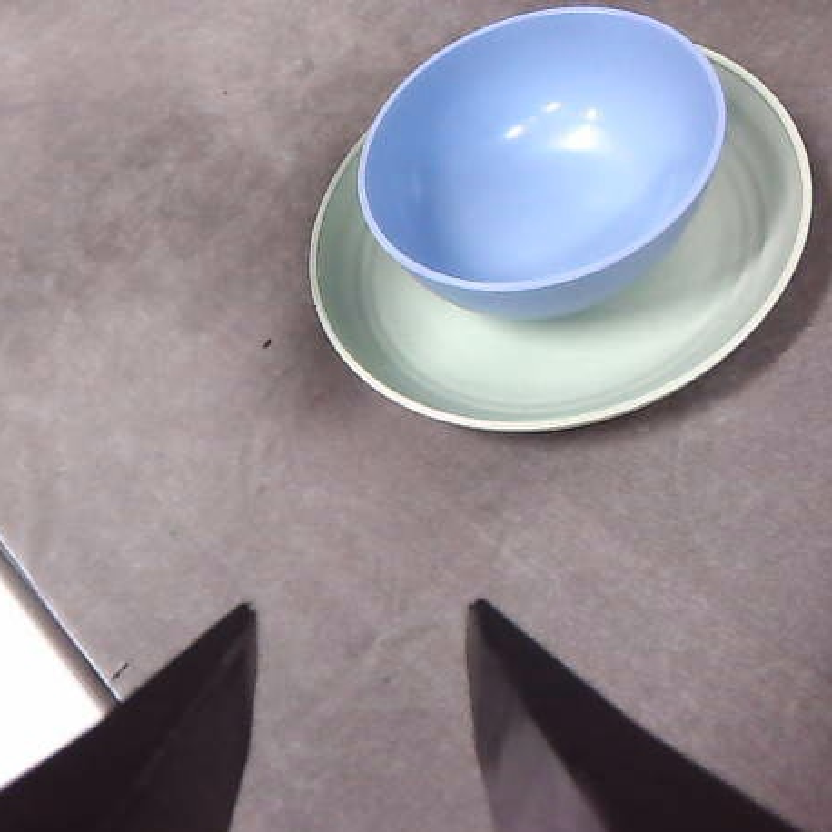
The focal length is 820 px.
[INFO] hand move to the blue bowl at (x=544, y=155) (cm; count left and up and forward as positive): (-8.1, 5.6, 27.3)
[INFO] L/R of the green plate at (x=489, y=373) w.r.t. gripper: right
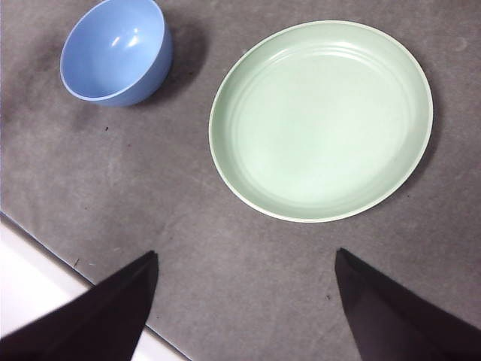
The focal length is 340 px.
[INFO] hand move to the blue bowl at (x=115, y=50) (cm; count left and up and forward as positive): (16.5, 6.8, 35.6)
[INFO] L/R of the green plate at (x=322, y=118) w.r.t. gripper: right
